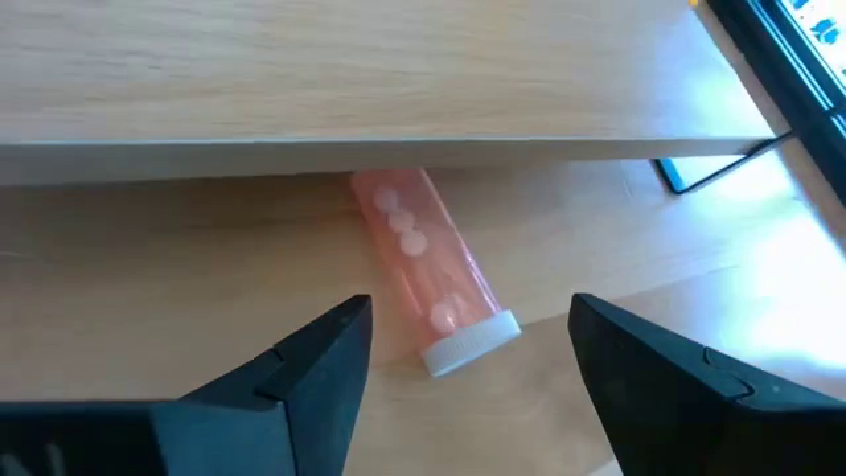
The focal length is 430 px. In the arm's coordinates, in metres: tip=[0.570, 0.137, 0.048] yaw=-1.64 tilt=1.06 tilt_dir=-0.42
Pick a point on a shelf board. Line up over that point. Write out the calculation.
Shelf board: at (370, 66)
Going straight down, the gripper lands at: (402, 357)
Offset right in the image ≈ -0.040 m
Offset up in the image ≈ 0.050 m
Image right, in the arm's axes = (cos(yaw), sin(yaw)) = (cos(-1.64), sin(-1.64)) = (-0.069, -0.998)
Image up, in the arm's axes = (-sin(yaw), cos(yaw)) = (0.998, -0.069)
Move = offset right × image right + offset up × image up = -0.040 × (-0.069, -0.998) + 0.050 × (0.998, -0.069) = (0.053, 0.036) m
Target = tip + move = (0.570, 0.137) + (0.053, 0.036) = (0.623, 0.173) m
Distance to move = √(0.053² + 0.036²) = 0.064 m
Already lined up (within 0.02 m)? 0.064 ≥ 0.02, so no
